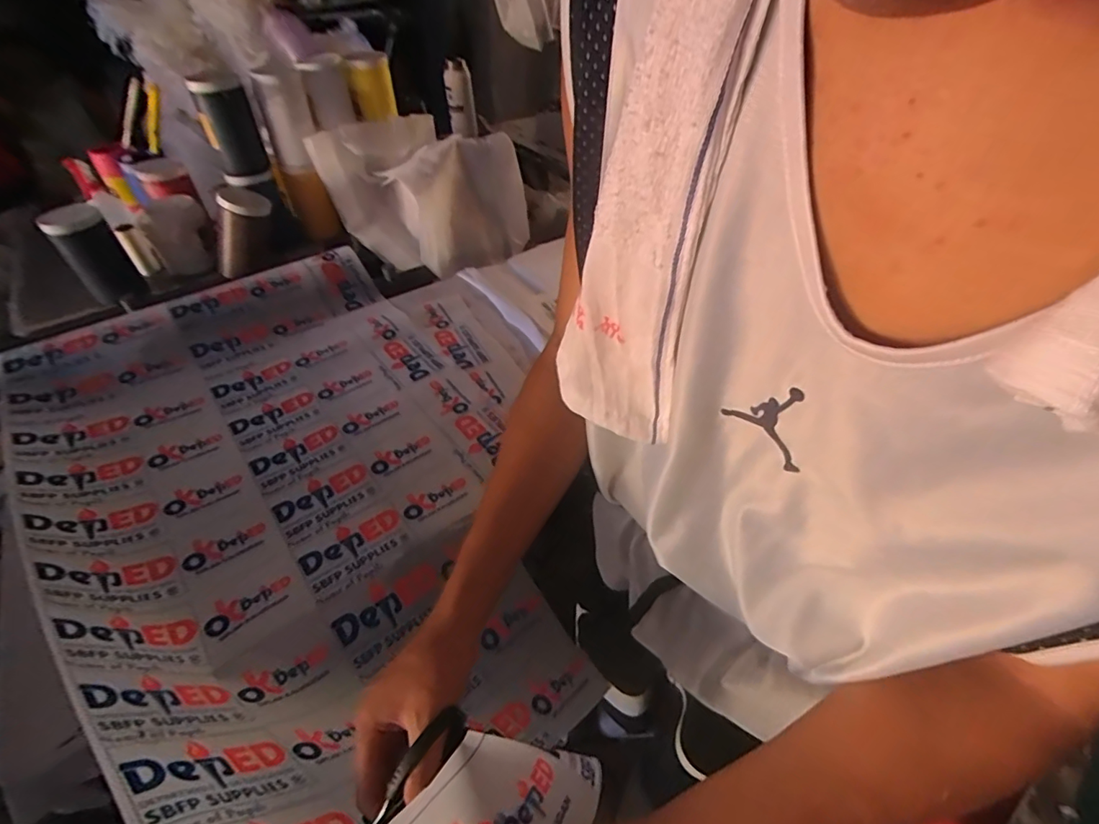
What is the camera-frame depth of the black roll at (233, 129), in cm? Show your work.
Edge pixels: (210, 75), (257, 183)
True size parallel to the image plane ≈ 23.7 cm
Size in the image = sqrt((257 - 210)^2 + (183 - 75)^2) = 118 px
Focal length ≈ 510 px
Distance = focal length * true size / size in the image = 510 * 23.7 / 118 = 102.4 cm
